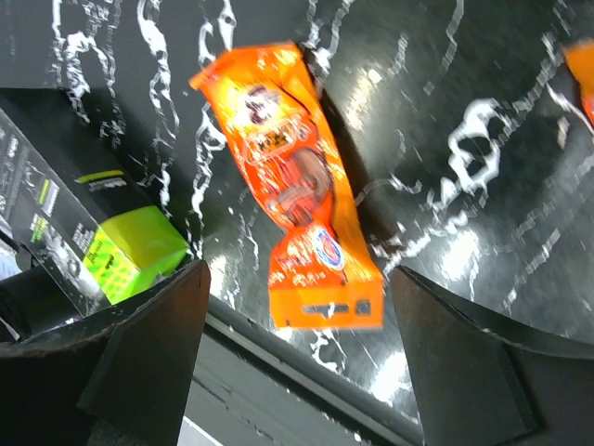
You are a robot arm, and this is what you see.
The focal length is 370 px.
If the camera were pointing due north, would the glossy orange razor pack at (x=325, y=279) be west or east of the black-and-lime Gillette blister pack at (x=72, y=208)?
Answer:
east
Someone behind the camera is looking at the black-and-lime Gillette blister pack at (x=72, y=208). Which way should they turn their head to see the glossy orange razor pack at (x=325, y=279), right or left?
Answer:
right
